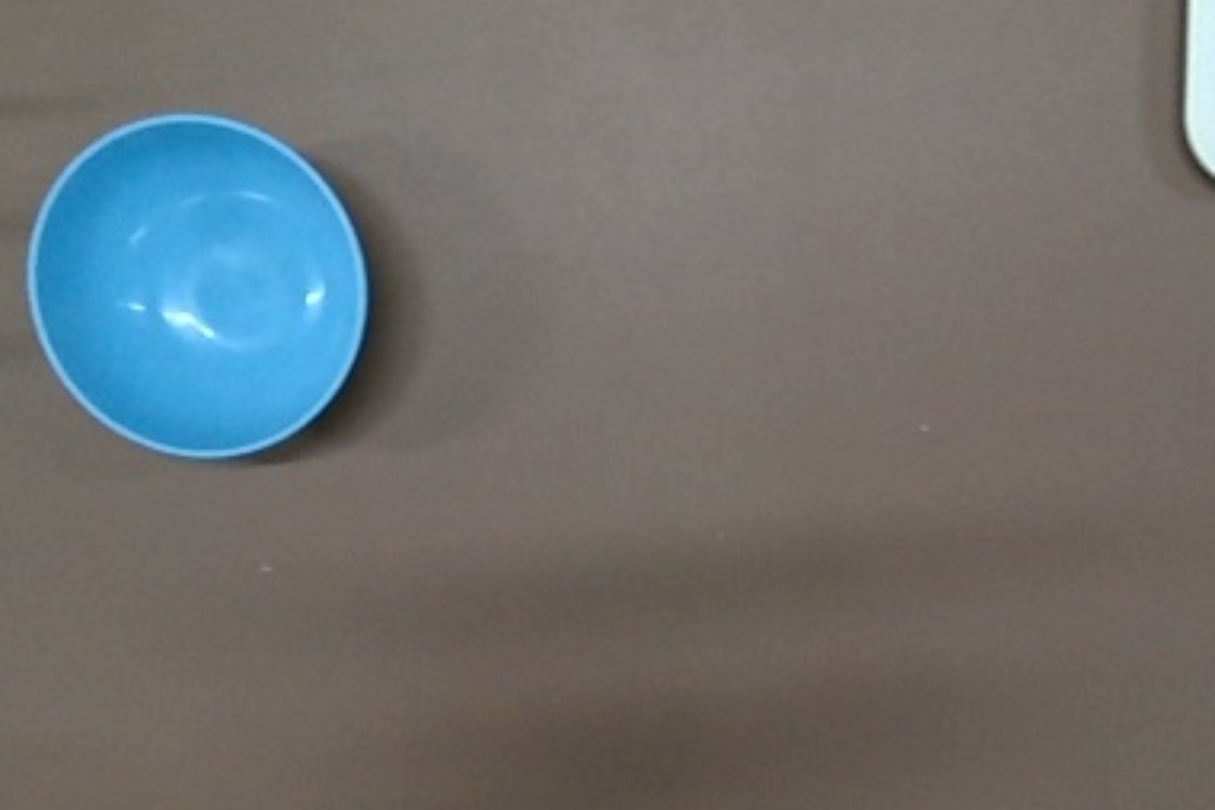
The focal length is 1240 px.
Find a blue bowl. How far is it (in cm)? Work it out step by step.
Position in the image: (199, 259)
Edges: (197, 116), (197, 457)
Apparent size = 457 - 116 = 341 px
Real size ≈ 13.5 cm
Depth = focal length · real size / apparent size = 1240 · 13.5 / 341 = 49.1 cm
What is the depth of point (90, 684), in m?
0.566
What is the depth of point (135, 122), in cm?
47.4
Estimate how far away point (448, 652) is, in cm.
56.2
